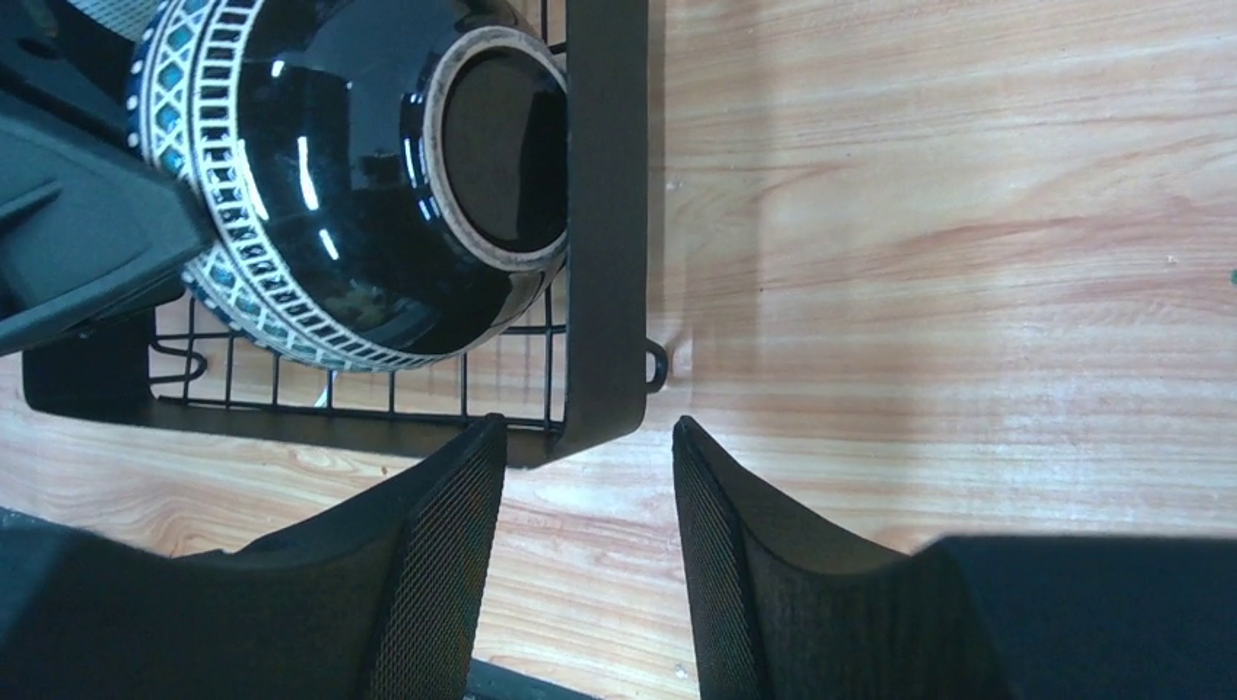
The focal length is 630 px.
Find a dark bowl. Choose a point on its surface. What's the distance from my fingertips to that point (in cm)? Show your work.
Where the fingertips would meet: at (587, 429), depth ≈ 14.9 cm
Dark bowl: at (353, 120), depth ≈ 12.7 cm
Ahead = object depth - fingertip depth = 12.7 - 14.9 = -2.2 cm
Right of the fingertips ≈ -4.7 cm
Down from the fingertips ≈ -6.6 cm
Total distance = √(ahead² + right² + down²) = √((-2.2)² + (-4.7)² + (-6.6)²) = 8.4 cm
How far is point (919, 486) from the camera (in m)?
0.181
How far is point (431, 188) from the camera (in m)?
0.131
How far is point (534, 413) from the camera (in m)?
0.242
